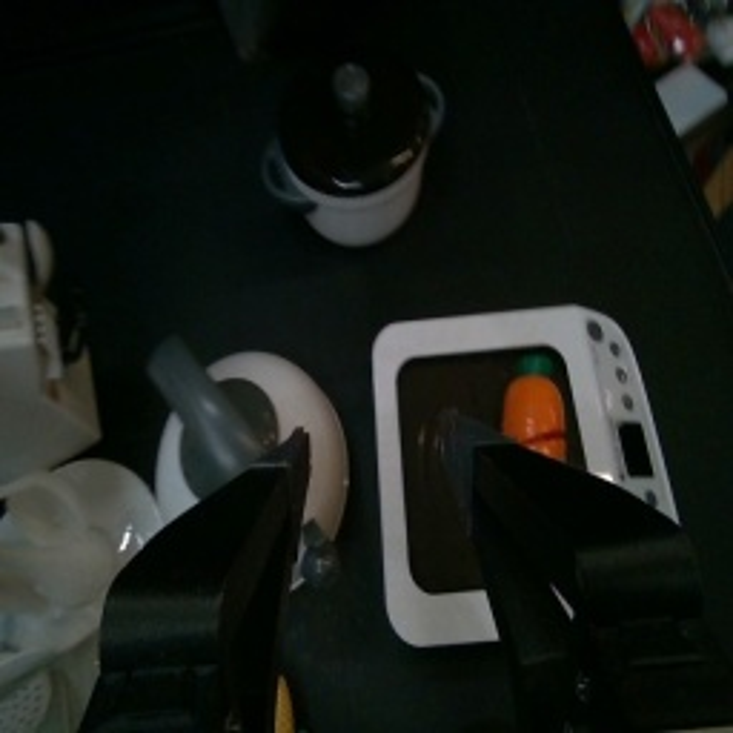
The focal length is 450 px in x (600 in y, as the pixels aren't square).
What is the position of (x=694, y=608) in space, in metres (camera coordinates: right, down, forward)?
(0.053, 0.029, 0.073)

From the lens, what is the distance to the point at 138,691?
0.069 metres

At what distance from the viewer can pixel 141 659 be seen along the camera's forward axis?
0.227 feet

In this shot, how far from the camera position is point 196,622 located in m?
0.070

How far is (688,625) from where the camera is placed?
0.236 ft

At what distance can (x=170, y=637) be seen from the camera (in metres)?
0.069

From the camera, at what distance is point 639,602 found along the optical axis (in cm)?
7.2

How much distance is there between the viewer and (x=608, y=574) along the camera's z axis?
7.2 cm

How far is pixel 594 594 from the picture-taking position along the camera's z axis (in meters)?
0.072

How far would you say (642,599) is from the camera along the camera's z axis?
7.2cm
